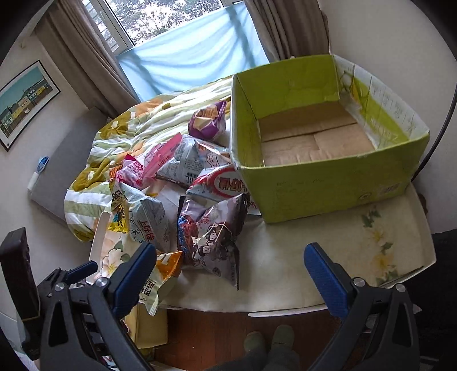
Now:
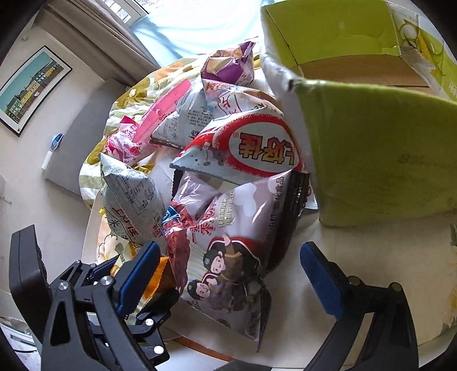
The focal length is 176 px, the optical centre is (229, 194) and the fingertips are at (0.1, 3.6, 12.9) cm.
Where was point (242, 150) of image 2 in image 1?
[220, 185]
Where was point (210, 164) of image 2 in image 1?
[205, 192]
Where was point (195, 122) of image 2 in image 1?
[190, 167]
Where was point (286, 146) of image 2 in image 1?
[241, 182]
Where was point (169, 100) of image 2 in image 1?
[167, 148]
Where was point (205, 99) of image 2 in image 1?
[196, 153]
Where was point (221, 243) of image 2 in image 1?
[213, 226]
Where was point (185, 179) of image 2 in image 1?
[187, 202]
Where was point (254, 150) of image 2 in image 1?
[226, 185]
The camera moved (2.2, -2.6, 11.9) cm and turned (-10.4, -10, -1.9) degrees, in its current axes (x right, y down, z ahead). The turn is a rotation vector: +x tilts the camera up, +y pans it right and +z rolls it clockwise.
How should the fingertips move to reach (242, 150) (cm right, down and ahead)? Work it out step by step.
Same point in image 1: (220, 185)
Lens distortion: small
Corrected for the turn = (220, 185) rotated by (10.4, 10, 1.9) degrees = (252, 152)
Shift in x = 252 − 242 = 10 px
Pixels from centre = 252 − 229 = 23 px
Depth = (focal length × move right − pixels from centre × move ahead) ÷ shift = (176 × 2.2 − 23 × 11.9) ÷ 10 = (387.2 − 273.7) ÷ 10 = 113.5 ÷ 10 = 11.3 cm
Right of the camera = (x − centre x) × depth ÷ focal length = (242 − 229) × 11.3 ÷ 176 = 0.8 cm
Down from the camera = (y − centre y) × depth ÷ focal length = (150 − 194) × 11.3 ÷ 176 = -2.8 cm
Offset = (right, down, depth) − fingertips = (0.8, -2.8, 11.3) − (0.1, 3.6, 12.9) = (0.7, -6.4, -1.6) cm
Would closing now pinch that exact spot? no
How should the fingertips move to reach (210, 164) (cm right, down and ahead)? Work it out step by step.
Same point in image 1: (205, 192)
Lens distortion: small
Corrected for the turn = (205, 192) rotated by (10.4, 10, 1.9) degrees = (236, 159)
Shift in x = 236 − 210 = 26 px
Pixels from centre = 236 − 229 = 7 px
Depth = (focal length × move right − pixels from centre × move ahead) ÷ shift = (176 × 2.2 − 7 × 11.9) ÷ 26 = (387.2 − 83.3) ÷ 26 = 303.9 ÷ 26 = 11.7 cm
Right of the camera = (x − centre x) × depth ÷ focal length = (210 − 229) × 11.7 ÷ 176 = -1.3 cm
Down from the camera = (y − centre y) × depth ÷ focal length = (164 − 194) × 11.7 ÷ 176 = -2.0 cm
Offset = (right, down, depth) − fingertips = (-1.3, -2.0, 11.7) − (0.1, 3.6, 12.9) = (-1.4, -5.6, -1.2) cm
Would closing now pinch that exact spot? no
